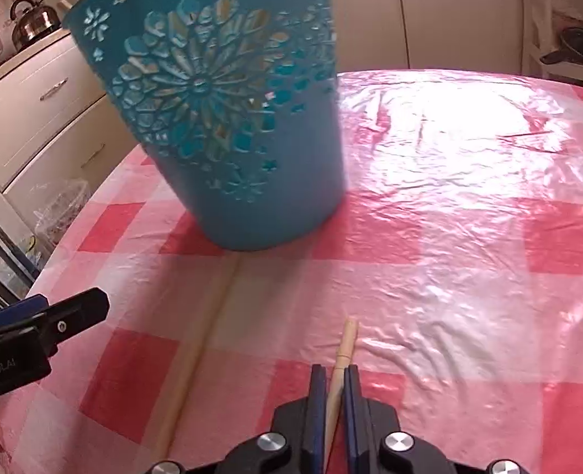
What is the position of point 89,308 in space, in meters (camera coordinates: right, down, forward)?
(-0.107, 0.032, 0.153)

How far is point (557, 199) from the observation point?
6.13 inches

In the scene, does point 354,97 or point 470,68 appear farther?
point 470,68

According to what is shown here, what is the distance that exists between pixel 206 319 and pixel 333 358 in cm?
7.0

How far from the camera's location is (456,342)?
120 mm

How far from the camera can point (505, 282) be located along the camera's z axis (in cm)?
13.1

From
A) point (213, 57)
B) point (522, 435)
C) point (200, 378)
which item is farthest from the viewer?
point (200, 378)

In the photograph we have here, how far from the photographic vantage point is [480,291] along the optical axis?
13.3 centimetres

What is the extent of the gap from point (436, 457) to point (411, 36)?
1.13 metres

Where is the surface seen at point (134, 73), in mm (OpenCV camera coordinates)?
(-64, -68, 116)

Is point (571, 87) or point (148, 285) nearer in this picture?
point (148, 285)

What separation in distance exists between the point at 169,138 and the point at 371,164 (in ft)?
0.44

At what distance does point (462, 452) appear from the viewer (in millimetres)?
88

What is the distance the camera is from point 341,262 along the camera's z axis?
0.552ft

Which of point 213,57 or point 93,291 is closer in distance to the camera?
point 213,57

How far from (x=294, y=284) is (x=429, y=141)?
146 millimetres

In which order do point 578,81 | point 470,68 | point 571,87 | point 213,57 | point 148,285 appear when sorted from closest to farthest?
point 213,57 → point 148,285 → point 571,87 → point 578,81 → point 470,68

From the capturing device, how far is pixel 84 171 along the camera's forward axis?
113.6cm

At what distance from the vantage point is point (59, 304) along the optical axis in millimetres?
139

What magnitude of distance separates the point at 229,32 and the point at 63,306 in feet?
0.46

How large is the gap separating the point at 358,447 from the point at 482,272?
0.11 metres

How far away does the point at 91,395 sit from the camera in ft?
0.49

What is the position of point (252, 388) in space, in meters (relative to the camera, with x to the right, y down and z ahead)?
(-0.018, 0.063, 0.132)
